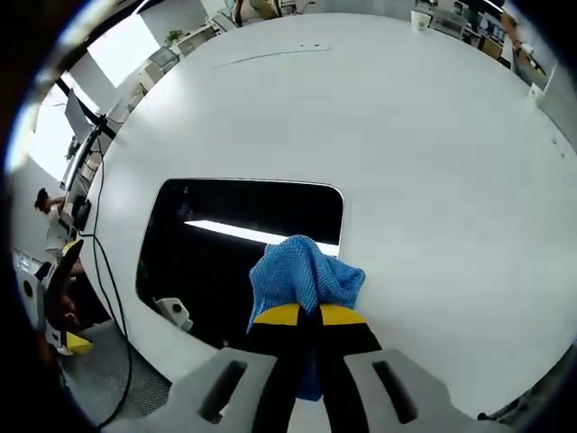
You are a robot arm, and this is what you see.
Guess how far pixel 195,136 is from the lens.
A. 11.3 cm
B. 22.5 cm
B
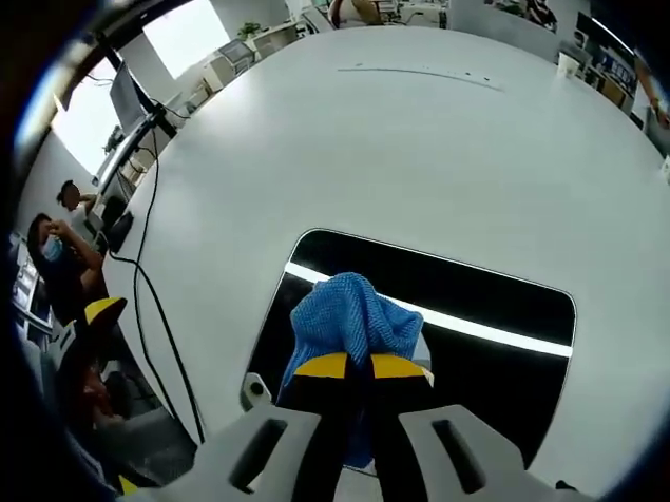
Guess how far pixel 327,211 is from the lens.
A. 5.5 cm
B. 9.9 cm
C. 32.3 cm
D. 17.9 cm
D
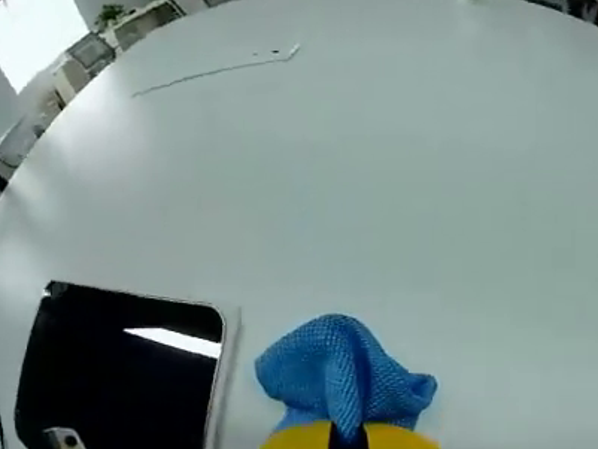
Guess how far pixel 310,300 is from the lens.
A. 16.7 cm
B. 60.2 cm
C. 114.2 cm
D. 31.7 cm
A
